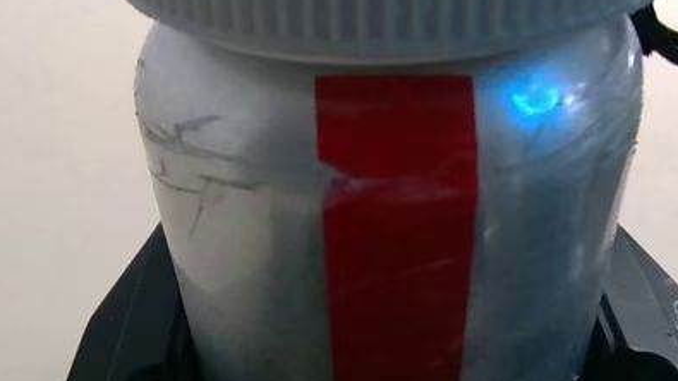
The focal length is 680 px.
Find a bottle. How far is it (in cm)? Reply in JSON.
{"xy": [390, 62], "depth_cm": 5.8}
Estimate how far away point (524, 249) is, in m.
0.068
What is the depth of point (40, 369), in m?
0.207
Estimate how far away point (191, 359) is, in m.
0.089
